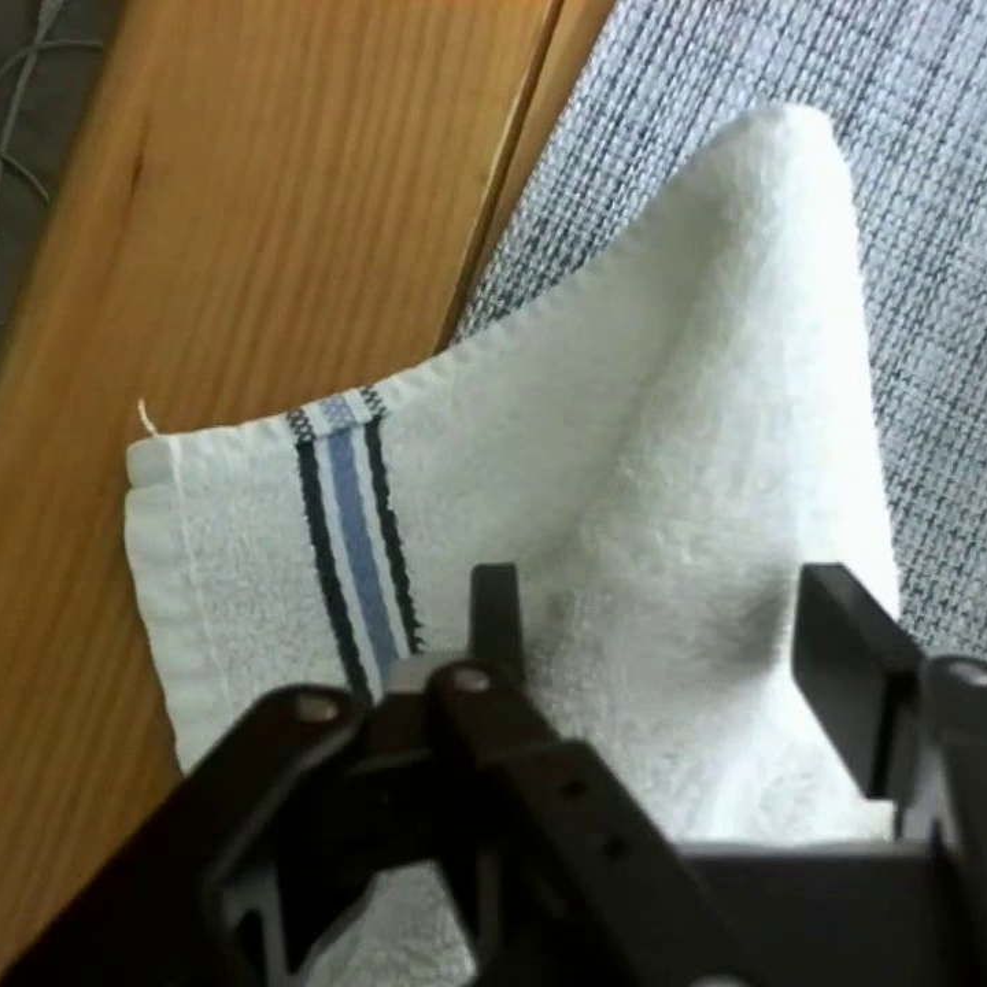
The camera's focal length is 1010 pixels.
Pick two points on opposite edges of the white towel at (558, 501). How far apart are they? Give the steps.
Real size: about 14.4 cm
Edge pixels: (129, 551), (879, 464)
Size in the image = sqrt((879 - 129)^2 + (551 - 464)^2) = 755 px
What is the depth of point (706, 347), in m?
0.17
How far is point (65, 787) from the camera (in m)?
0.20
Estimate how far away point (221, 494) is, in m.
0.20
